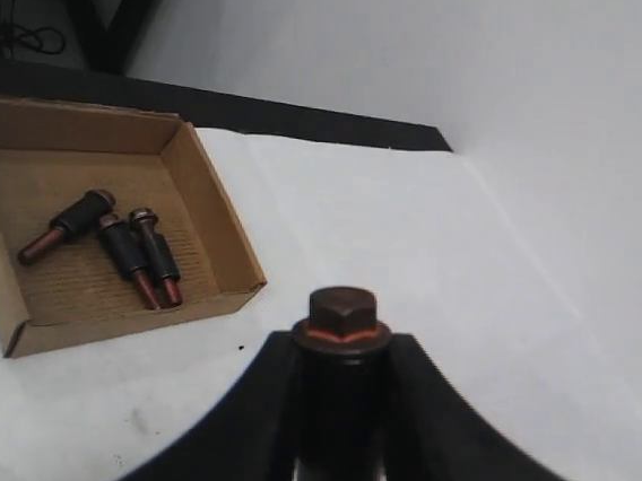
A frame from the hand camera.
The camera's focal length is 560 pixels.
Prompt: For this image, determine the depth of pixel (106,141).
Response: 41.1 cm

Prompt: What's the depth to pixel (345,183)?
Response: 57.3 cm

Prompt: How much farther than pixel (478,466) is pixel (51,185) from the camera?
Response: 30.4 cm

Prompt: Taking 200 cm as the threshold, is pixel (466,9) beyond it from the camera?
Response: no

